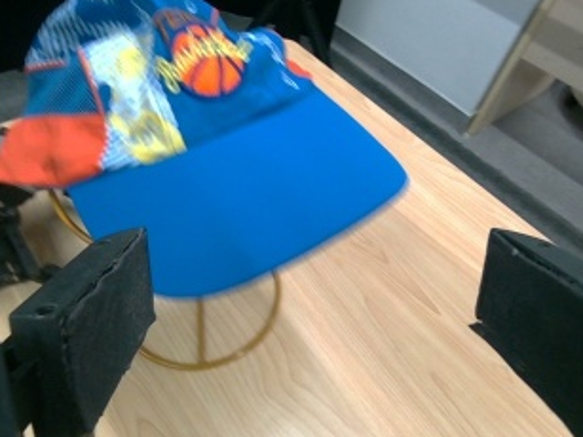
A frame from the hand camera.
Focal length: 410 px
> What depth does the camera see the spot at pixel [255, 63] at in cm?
18.8 centimeters
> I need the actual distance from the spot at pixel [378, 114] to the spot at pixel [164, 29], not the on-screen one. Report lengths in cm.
46.7 centimeters
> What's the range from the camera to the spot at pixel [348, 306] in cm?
40.4 centimeters
